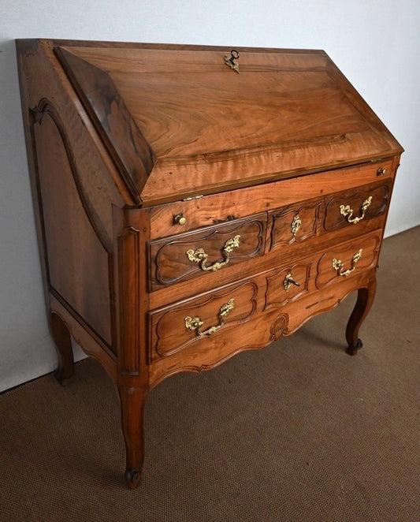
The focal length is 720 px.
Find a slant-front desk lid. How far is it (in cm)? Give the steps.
Location: (220, 115)
Opposite edges: (80, 98), (392, 136)
Span in the image = sqrt((392 - 80)^2 + (136 - 98)^2) = 314 px
Actual span ≈ 85.5 cm
Distance from the camera = focal length * actual span / span in the image = 720 * 85.5 / 314 = 196.1 cm
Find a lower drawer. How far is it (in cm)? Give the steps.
Location: (255, 300)
Opposite edges: (150, 346), (378, 248)
Span in the image = sqrt((378 - 150)^2 + (346 - 248)^2) = 248 px
Actual span ≈ 72.5 cm
Distance from the camera = focal length * actual span / span in the image = 720 * 72.5 / 248 = 210.5 cm
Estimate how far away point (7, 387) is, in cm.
239.2
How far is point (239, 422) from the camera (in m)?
2.33
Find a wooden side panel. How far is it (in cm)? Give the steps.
Location: (70, 228)
Opposite edges: (39, 105), (108, 344)
Span in the image = sqrt((108 - 39)^2 + (344 - 105)^2) = 249 px
Actual span ≈ 67.7 cm
Distance from the camera = focal length * actual span / span in the image = 720 * 67.7 / 249 = 195.8 cm
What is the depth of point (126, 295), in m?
1.79
